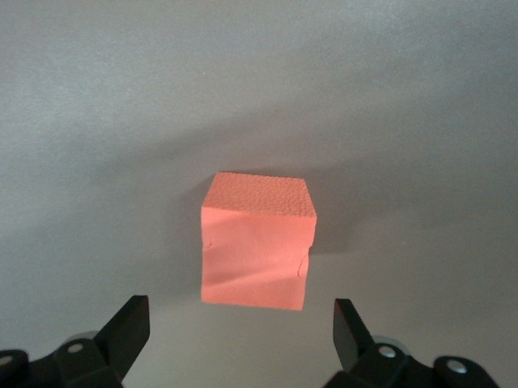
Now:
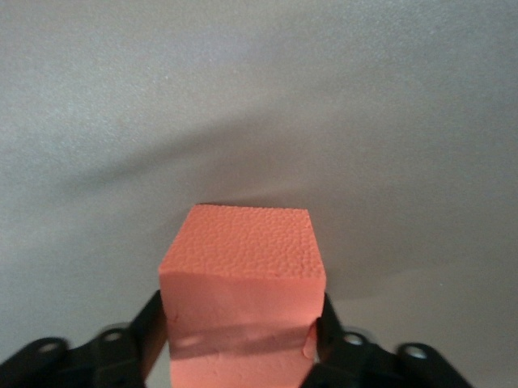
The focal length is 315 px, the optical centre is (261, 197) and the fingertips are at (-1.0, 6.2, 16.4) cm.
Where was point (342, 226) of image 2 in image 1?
[329, 193]
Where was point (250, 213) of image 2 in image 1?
[261, 179]
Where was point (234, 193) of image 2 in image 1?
[248, 164]
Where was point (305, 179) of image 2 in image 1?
[303, 156]
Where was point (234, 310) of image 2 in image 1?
[251, 239]
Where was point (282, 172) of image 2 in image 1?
[286, 149]
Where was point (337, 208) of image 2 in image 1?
[326, 178]
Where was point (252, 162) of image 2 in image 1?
[264, 141]
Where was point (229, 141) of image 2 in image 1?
[246, 127]
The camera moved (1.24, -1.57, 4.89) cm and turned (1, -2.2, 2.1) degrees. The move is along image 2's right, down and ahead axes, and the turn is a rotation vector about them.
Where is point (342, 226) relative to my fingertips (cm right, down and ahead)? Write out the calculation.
Match in image 1: (329, 193)
Lens distortion: small
Corrected for the turn = (329, 193) rotated by (-1, 2.2, -2.1) degrees = (342, 196)
Disparity in y = 196 − 226 = -30 px
Pixels from centre = 196 − 197 = -1 px
Depth = (focal length × move down − pixels from centre × move ahead) ÷ disparity = (315 × (-1.57) − (-1) × 4.89) ÷ (-30) = (-494.55 − (-4.89)) ÷ (-30) = -489.66 ÷ (-30) = 16.3 cm
Right of the camera = (x − centre x) × depth ÷ focal length = (342 − 261) × 16.3 ÷ 315 = 4.2 cm
Down from the camera = (y − centre y) × depth ÷ focal length = (226 − 197) × 16.3 ÷ 315 = 1.5 cm
From the fingertips = (right, down, depth) − fingertips = (4.2, 1.5, 16.3) − (-1.0, 6.2, 16.4) = (5.2, -4.7, -0.1) cm
Would closing now pinch that exact spot? no
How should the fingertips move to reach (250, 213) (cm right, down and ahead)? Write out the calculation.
Match in image 1: (261, 179)
Lens distortion: small
Corrected for the turn = (261, 179) rotated by (-1, 2.2, -2.1) degrees = (273, 184)
Disparity in y = 184 − 213 = -29 px
Pixels from centre = 184 − 197 = -13 px
Depth = (focal length × move down − pixels from centre × move ahead) ÷ disparity = (315 × (-1.57) − (-13) × 4.89) ÷ (-29) = (-494.55 − (-63.57)) ÷ (-29) = -430.98 ÷ (-29) = 14.9 cm
Right of the camera = (x − centre x) × depth ÷ focal length = (250 − 261) × 14.9 ÷ 315 = -0.5 cm
Down from the camera = (y − centre y) × depth ÷ focal length = (213 − 197) × 14.9 ÷ 315 = 0.8 cm
From the fingertips = (right, down, depth) − fingertips = (-0.5, 0.8, 14.9) − (-1.0, 6.2, 16.4) = (0.5, -5.4, -1.5) cm
Would closing now pinch that exact spot? no
